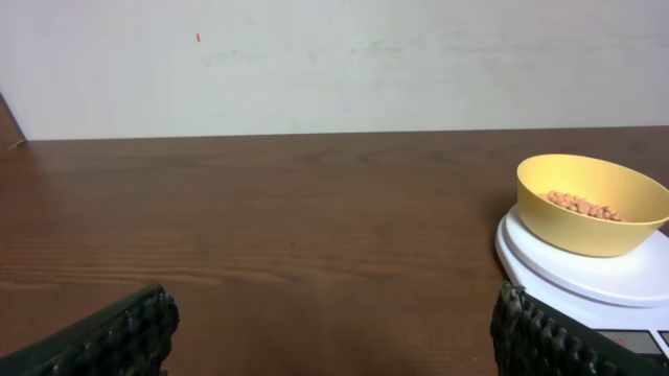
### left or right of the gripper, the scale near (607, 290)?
Relative to my fingers, the scale near (607, 290) is on my right.

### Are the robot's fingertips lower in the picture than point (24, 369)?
No.

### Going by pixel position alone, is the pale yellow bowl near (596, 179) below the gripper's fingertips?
No.

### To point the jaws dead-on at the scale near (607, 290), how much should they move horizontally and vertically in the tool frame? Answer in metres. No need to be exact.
The alignment correction needed for the scale near (607, 290) in the tool frame is 0.21 m to the right and 0.11 m down.

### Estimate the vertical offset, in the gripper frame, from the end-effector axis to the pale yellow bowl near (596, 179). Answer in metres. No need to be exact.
In the gripper frame, the vertical correction needed to align with the pale yellow bowl near (596, 179) is 0.07 m down.

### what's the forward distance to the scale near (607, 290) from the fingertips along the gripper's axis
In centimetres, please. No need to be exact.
The scale near (607, 290) lies ahead of the gripper tips, along the gripper axis, by 13 cm.

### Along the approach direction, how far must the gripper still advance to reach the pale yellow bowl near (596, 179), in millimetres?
The pale yellow bowl near (596, 179) lies ahead of the gripper tips, along the gripper axis, by 233 mm.

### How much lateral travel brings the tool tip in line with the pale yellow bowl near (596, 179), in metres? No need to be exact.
For the fingers to line up with the pale yellow bowl near (596, 179), the hand should shift 0.26 m to the right.

